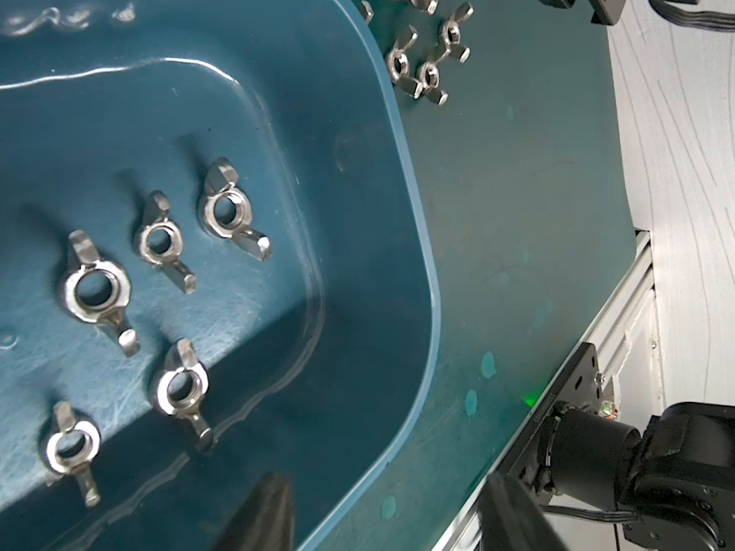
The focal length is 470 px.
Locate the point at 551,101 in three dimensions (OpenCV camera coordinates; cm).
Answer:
(15.0, -13.3, 36.3)

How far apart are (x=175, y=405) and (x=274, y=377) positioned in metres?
0.042

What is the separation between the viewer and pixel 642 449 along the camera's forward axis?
1.090ft

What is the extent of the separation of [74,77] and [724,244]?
1.966ft

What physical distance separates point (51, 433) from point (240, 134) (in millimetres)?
114

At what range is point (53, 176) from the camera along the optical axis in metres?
0.148

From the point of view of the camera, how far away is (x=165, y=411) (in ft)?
0.580

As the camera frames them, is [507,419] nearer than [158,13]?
No

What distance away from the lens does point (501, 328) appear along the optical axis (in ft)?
1.098

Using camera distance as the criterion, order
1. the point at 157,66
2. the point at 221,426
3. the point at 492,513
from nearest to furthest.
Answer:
the point at 492,513 → the point at 157,66 → the point at 221,426

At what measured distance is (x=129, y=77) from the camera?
0.158m

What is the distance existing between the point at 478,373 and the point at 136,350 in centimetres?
22.1

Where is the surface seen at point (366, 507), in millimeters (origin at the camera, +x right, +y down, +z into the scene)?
(0, 113, 256)

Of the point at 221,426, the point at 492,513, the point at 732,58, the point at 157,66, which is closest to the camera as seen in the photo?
the point at 492,513

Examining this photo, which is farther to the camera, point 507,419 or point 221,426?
point 507,419

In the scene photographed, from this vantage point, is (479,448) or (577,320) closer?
(479,448)

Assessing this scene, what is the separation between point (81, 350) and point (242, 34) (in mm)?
113

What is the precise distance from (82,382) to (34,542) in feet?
0.151

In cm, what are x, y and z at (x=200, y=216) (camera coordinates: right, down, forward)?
(-6.2, -2.1, 17.9)

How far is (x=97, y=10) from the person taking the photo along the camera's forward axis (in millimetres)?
130

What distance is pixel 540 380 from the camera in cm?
38.0

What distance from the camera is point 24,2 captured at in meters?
0.113

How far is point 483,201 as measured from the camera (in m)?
0.309
